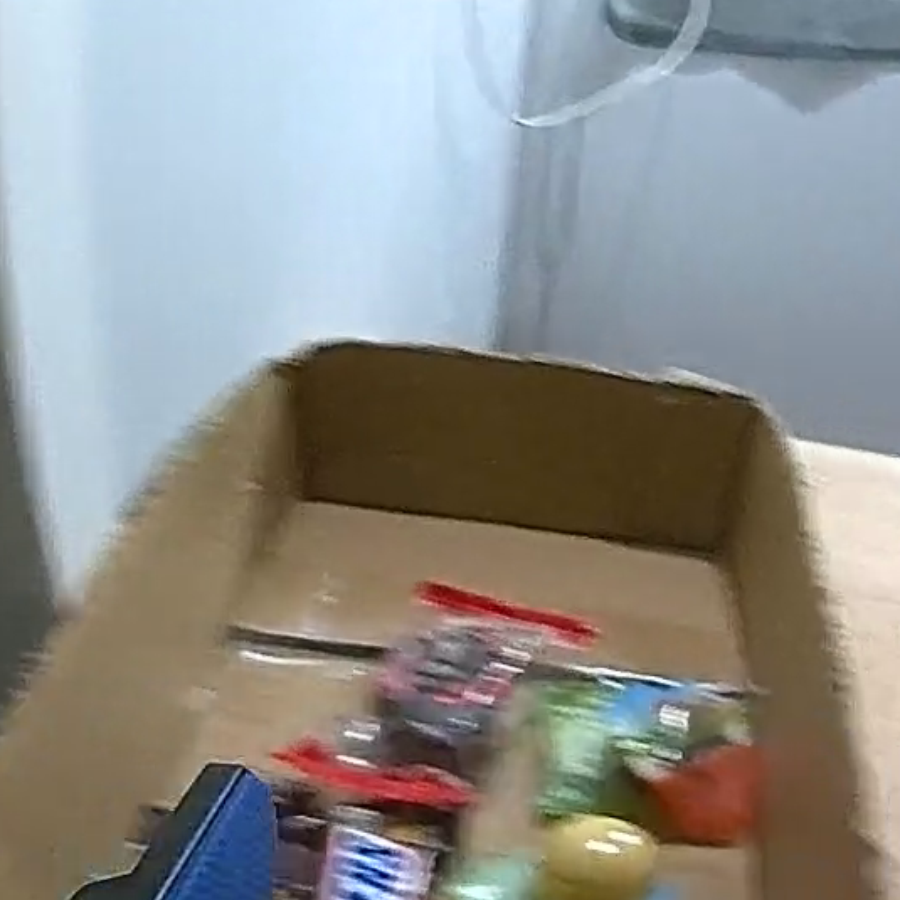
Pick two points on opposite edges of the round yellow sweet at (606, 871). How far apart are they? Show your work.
True size ≈ 2.6 cm
Edge pixels: (537, 861), (654, 879)
Size in pixels = √((654 − 537)² + (879 − 861)²) = 118 px
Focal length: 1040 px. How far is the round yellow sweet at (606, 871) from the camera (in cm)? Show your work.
Depth = focal length × true size / size in pixels = 1040 × 2.6 / 118 = 22.9 cm
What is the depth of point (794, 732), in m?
0.244
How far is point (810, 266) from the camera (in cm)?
81.3
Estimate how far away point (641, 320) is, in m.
0.852
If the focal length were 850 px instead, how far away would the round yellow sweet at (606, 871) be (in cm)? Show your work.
Depth = focal length × true size / size in pixels = 850 × 2.6 / 118 = 18.7 cm
